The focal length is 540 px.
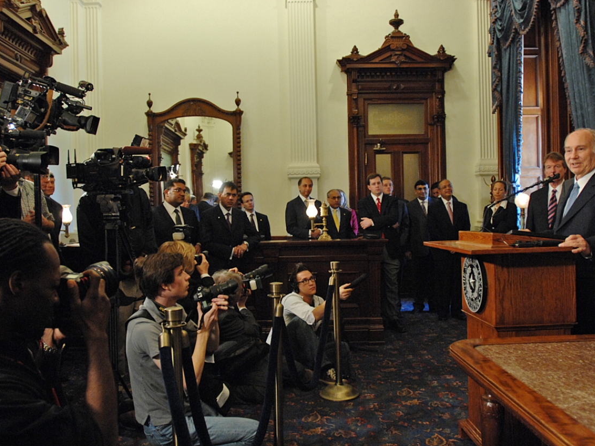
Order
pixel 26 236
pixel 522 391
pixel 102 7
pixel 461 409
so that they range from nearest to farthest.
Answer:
pixel 26 236, pixel 522 391, pixel 461 409, pixel 102 7

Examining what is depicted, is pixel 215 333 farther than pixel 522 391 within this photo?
Yes

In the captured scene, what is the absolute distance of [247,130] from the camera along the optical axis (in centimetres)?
808

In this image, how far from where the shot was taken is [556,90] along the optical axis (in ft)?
20.3

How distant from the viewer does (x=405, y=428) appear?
3.05 meters

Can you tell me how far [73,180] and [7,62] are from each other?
10.7 feet

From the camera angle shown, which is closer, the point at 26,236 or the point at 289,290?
the point at 26,236

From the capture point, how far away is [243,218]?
5.36 m

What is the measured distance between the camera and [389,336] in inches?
209

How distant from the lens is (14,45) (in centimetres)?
577

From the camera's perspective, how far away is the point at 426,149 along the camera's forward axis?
8162 millimetres

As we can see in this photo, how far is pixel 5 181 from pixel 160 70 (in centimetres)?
599

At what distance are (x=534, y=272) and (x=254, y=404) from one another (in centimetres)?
197

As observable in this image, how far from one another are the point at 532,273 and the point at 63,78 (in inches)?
273

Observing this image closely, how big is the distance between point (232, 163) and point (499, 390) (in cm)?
710

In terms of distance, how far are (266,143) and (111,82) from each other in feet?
8.15

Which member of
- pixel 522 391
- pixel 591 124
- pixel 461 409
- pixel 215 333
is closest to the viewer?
pixel 522 391

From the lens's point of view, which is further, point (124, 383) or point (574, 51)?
point (574, 51)

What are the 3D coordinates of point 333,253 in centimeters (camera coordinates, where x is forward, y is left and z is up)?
(505, -34, -29)

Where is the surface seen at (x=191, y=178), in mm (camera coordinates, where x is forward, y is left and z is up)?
(8621, 1689, 706)

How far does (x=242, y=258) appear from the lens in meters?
5.12

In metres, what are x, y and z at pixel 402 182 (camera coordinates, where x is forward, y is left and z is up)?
(8.16, -1.58, 0.62)

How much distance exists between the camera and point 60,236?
24.3ft
